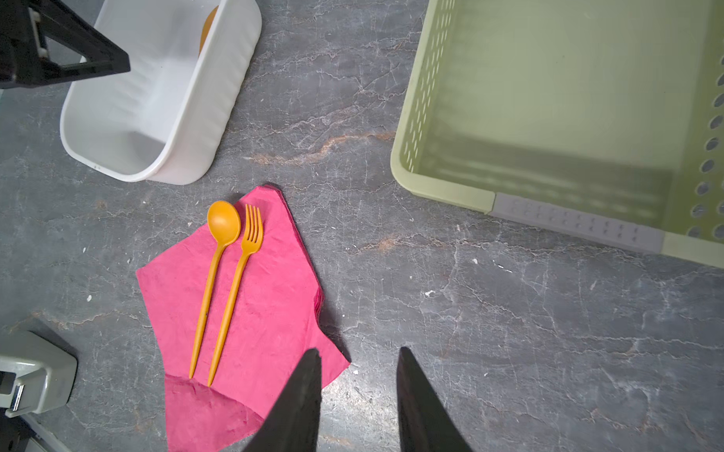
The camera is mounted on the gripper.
which is nearer, the spot at x=667, y=260 or the spot at x=132, y=189 spot at x=667, y=260
How far from the camera would you say the spot at x=634, y=163 is? Give it in m. Just the number. 0.209
depth from camera for the spot at x=540, y=56
Give it in m. Just the number. 0.232
The spot at x=565, y=346: more than 0.3 metres from the lens or not? Yes or no? No.
